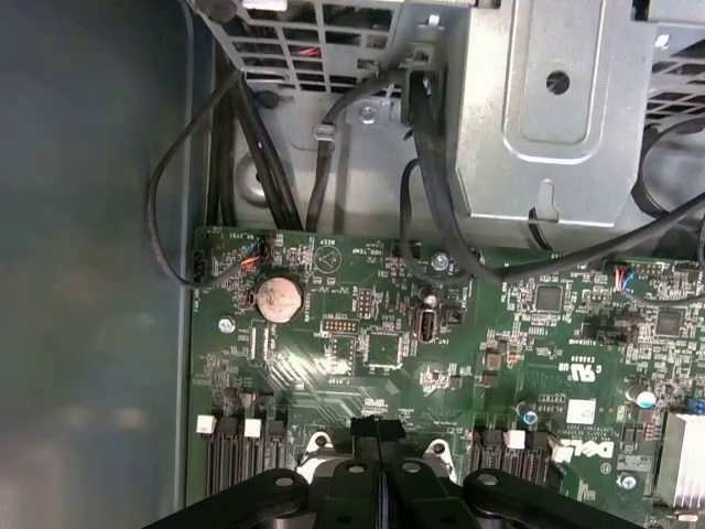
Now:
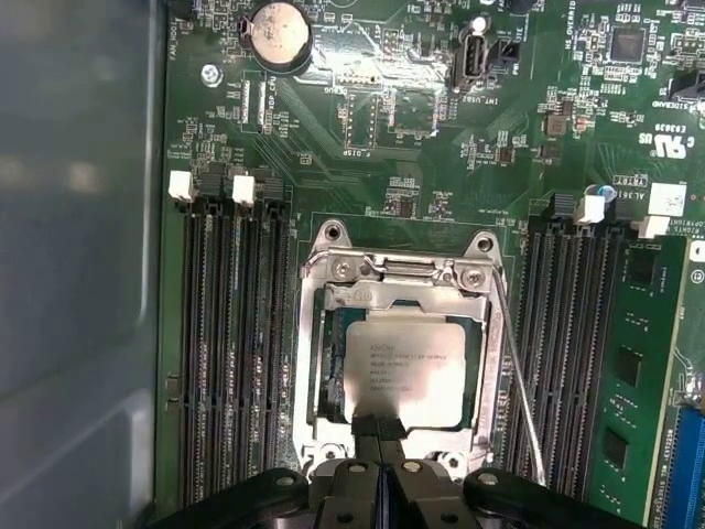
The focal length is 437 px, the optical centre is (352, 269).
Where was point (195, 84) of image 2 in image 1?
[214, 330]
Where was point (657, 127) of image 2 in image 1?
[572, 358]
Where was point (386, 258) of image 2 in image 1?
hidden
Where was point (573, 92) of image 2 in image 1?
[507, 333]
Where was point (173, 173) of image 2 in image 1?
[199, 415]
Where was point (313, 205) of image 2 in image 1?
[305, 419]
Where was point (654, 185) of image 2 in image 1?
[571, 401]
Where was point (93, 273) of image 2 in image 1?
[144, 511]
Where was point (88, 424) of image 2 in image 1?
out of view
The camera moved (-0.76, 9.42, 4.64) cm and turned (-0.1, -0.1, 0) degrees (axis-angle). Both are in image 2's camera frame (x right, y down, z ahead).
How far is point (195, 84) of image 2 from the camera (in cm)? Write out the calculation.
Same point in image 1: (214, 330)
Lens distortion: small
Without the rotation = (214, 330) rotated by (0.1, 0.1, 0) degrees = (215, 329)
Parallax in y = 329 − 84 = 245 px
Pixels from centre = 329 − 269 = 60 px
Depth = (focal length × move down − pixels from centre × move ahead) / parallax = (437 × 9.42 − 60 × 4.64) / 245 = (4116.54 − 278.4) / 245 = 3838.14 / 245 = 15.7 cm
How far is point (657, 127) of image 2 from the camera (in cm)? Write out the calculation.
Same point in image 1: (572, 358)
Lens distortion: small
Without the rotation = (572, 358) rotated by (0.1, 0.1, 0) degrees = (573, 357)
Parallax in y = 357 − 127 = 230 px
Pixels from centre = 357 − 269 = 88 px
Depth = (focal length × move down − pixels from centre × move ahead) / parallax = (437 × 9.42 − 88 × 4.64) / 230 = (4116.54 − 408.32) / 230 = 3708.22 / 230 = 16.1 cm
